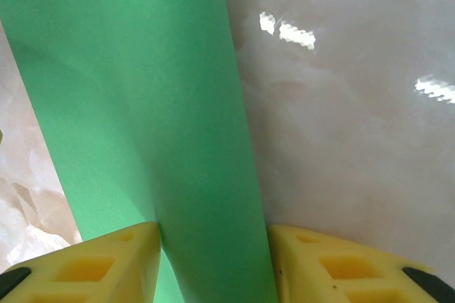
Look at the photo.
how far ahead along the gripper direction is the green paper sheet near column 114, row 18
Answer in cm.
0.5

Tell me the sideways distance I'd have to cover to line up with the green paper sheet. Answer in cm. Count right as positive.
-2.5

